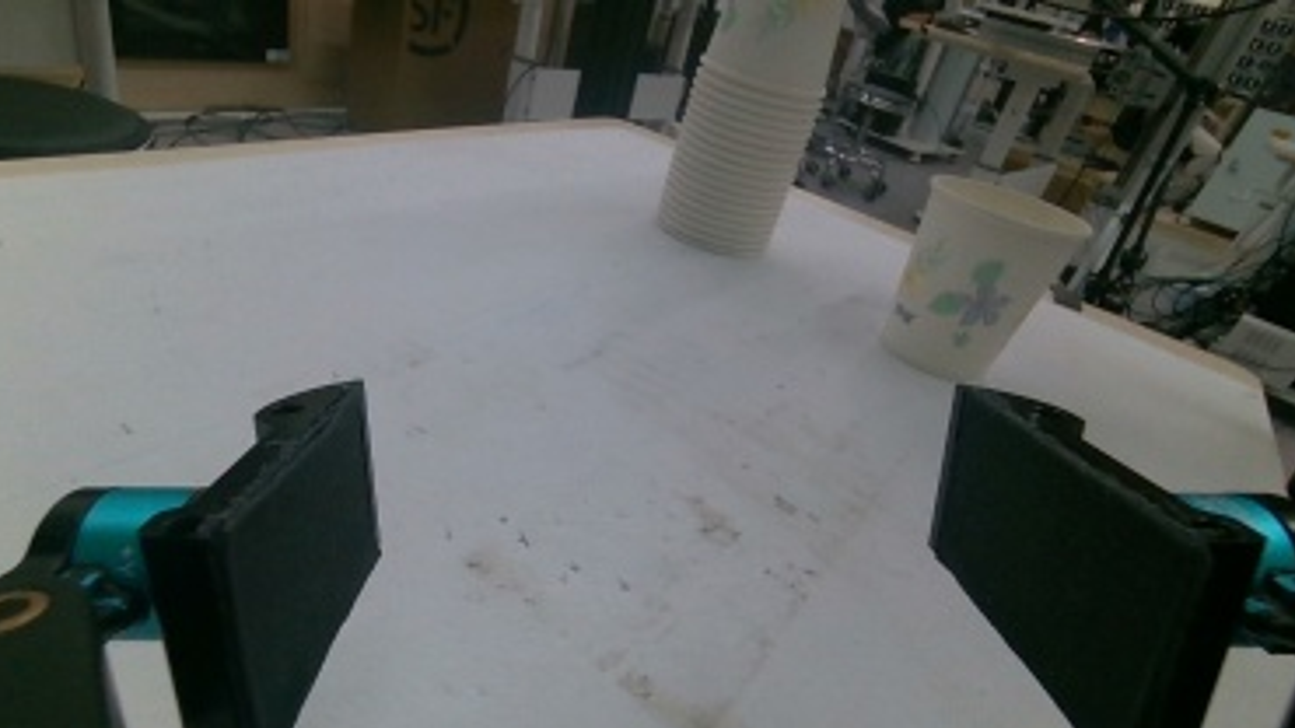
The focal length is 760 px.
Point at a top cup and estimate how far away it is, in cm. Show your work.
Pixel: (771, 43)
Edges: (708, 47), (834, 47)
Apparent size = 834 - 708 = 126 px
Actual size ~ 6.5 cm
Distance from the camera = focal length * actual size / apparent size = 760 * 6.5 / 126 = 39.2 cm
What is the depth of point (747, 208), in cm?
43.0
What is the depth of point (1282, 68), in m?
3.108
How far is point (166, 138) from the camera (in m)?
2.191
